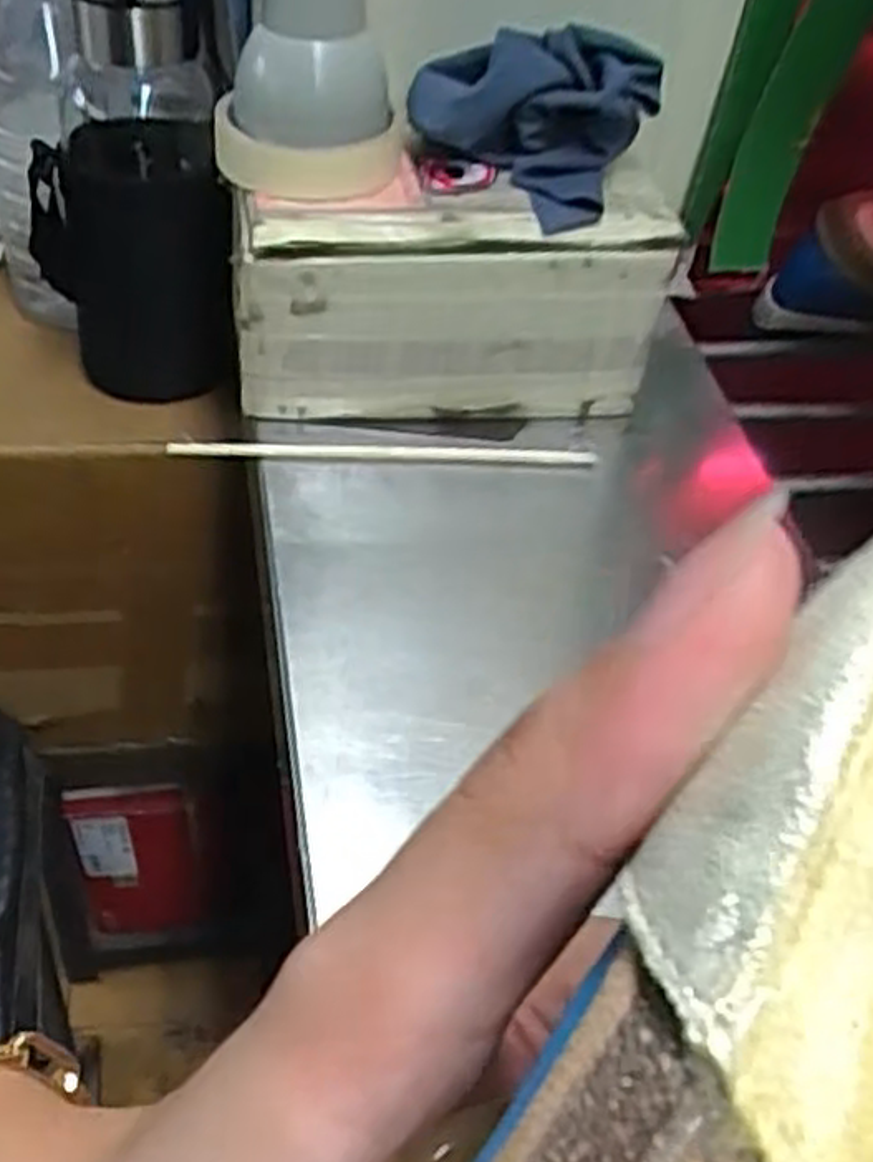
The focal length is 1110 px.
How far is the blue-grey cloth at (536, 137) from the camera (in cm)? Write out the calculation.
Edges: (407, 110), (659, 110)
Real size ~ 11.1 cm
Size in the image = 659 - 407 = 252 px
Distance = focal length * real size / size in the image = 1110 * 11.1 / 252 = 48.9 cm
